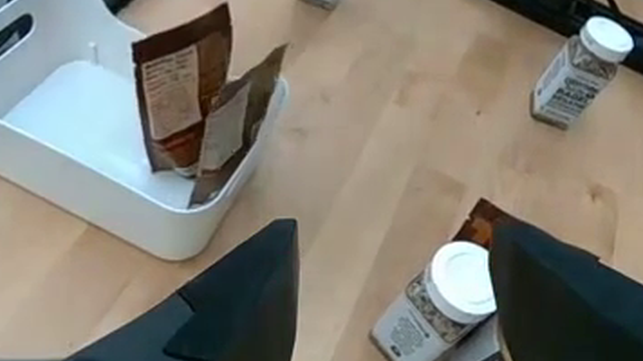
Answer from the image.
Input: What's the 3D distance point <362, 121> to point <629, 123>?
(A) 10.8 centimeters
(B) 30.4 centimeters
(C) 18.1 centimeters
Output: (B)
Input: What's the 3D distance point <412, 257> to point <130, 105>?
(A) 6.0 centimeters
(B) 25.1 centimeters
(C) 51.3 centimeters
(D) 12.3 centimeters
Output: (B)
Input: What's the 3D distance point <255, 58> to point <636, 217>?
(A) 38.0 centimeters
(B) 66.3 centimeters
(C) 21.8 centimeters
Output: (A)
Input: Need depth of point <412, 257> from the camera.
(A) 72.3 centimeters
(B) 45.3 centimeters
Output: (B)
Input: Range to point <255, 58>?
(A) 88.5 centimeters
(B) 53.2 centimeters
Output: (B)
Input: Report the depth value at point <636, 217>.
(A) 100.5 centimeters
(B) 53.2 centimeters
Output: (B)
